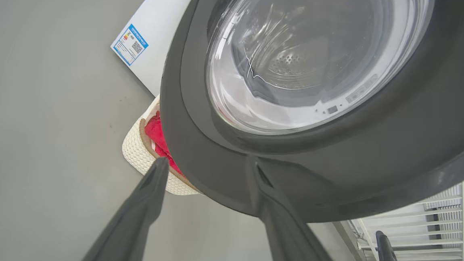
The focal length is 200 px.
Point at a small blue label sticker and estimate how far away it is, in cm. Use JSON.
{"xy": [130, 46], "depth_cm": 56.9}
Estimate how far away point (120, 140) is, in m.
0.527
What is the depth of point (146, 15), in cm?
49.9
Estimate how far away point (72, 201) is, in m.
0.409
